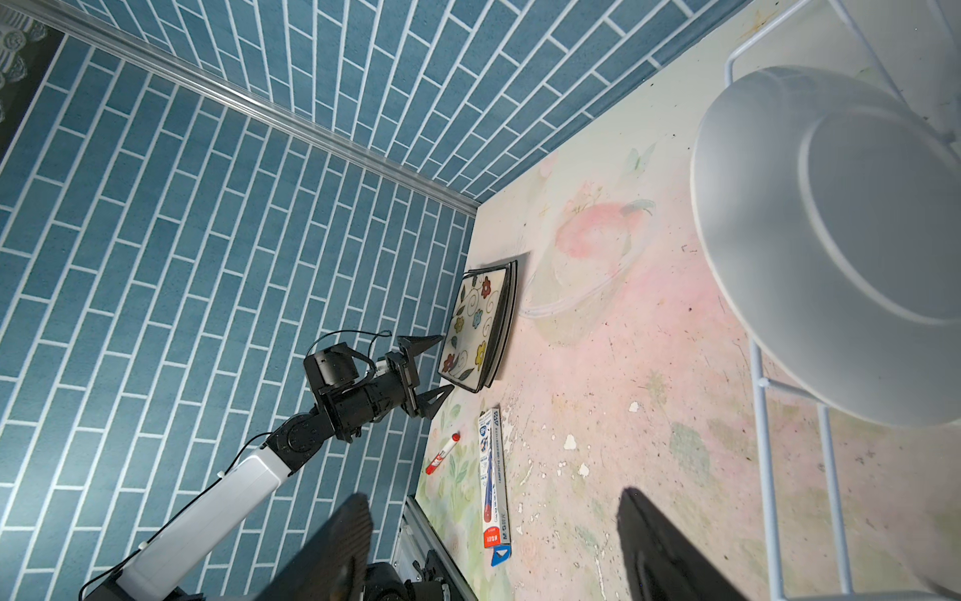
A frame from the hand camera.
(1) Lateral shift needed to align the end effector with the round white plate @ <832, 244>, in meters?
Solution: Something like 0.146 m right.
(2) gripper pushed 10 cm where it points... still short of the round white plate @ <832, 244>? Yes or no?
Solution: no
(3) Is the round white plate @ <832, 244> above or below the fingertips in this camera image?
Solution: In the camera image, the round white plate @ <832, 244> is above the fingertips.
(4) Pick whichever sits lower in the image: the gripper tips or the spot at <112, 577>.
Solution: The spot at <112, 577> is lower in the image.
